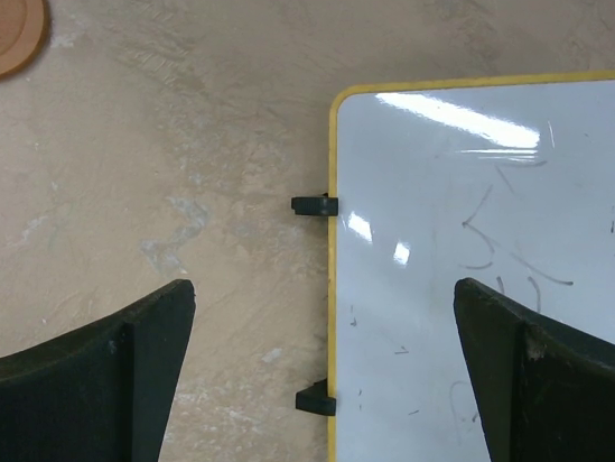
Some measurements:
**How far is the yellow-framed whiteboard at 499,279 located from the spot at 230,449? No need to be exact. Write numbers in words.**
Twenty-four centimetres.

**How far is the spot at 230,449 from me, looking through this camera? No need to be exact. Write numbers in words.**
Thirty-four centimetres.

**does the yellow-framed whiteboard at 499,279 sit further than 70 centimetres away from the lens**
No.

**Is the spot at 61,25 nearer to the point the photo was taken from than the spot at 263,456?**
Yes.

**What depth does the camera see the spot at 438,234 at? No need to be exact. Write numbers in words.**
Thirty centimetres.

**Please tell me the depth of the spot at 101,95 as seen from the camera. No need to be exact. Write numbers in words.**
Thirty centimetres.

**what is distance of the spot at 416,16 to the camera
No need to be exact. Write numbers in words.**
Thirty-six centimetres.

